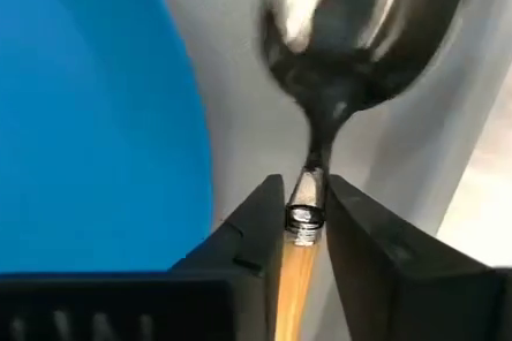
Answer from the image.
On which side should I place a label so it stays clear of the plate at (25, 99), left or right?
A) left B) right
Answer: B
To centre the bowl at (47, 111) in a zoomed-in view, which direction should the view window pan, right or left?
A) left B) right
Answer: A
